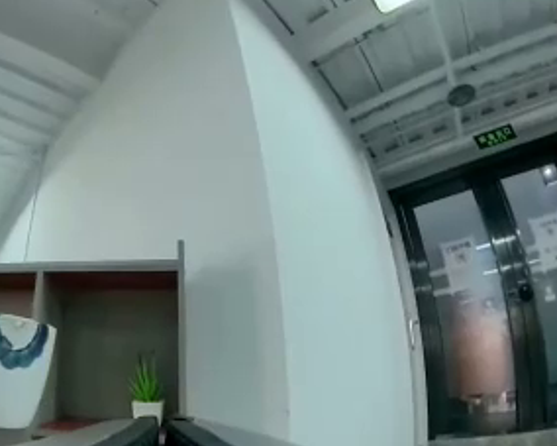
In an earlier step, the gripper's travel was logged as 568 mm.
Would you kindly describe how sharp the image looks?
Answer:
Somewhat soft and low-resolution.
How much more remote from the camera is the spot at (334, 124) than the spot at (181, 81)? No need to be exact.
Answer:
68 centimeters
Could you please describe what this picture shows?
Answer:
It shows an indoor space with a grey shelf unit holding a small green plant in a white pot, a tall white wall, and dark-framed glass doors with a green sign above them.
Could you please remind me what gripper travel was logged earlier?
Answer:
The gripper's travel was logged as 568 mm.
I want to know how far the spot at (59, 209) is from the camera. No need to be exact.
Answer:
131 centimeters
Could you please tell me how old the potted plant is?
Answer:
Sorry, I can't tell its age.
